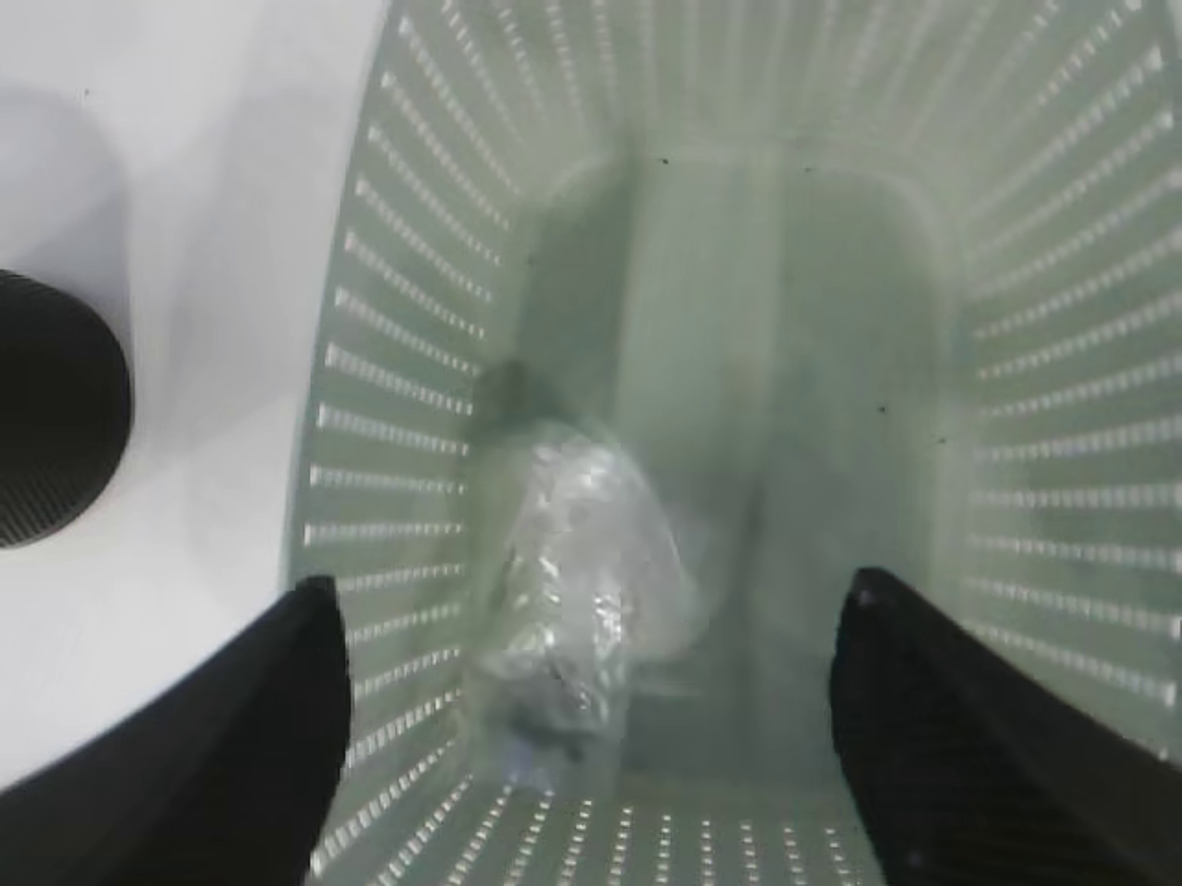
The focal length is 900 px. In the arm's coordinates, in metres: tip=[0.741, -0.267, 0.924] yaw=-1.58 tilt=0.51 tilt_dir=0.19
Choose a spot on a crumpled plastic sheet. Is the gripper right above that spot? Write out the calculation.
Crumpled plastic sheet: pixel (577, 586)
Where the gripper would land: (625, 536)
Error right in the picture ≈ -0.013 m
Error up in the picture ≈ -0.013 m
Picture right, in the arm's axes = (cos(yaw), sin(yaw)) = (cos(-1.58), sin(-1.58)) = (-0.009, -1.000)
Picture up, in the arm's axes = (-sin(yaw), cos(yaw)) = (1.000, -0.009)
Move = error right × picture right + error up × picture up = -0.013 × (-0.009, -1.000) + (-0.013) × (1.000, -0.009) = (-0.013, 0.013) m
Target = tip + move = (0.741, -0.267) + (-0.013, 0.013) = (0.728, -0.254) m
Length of the move = √((-0.013)² + 0.013²) = 0.018 m
Lined up (within 0.02 m)? 0.018 < 0.02, so yes
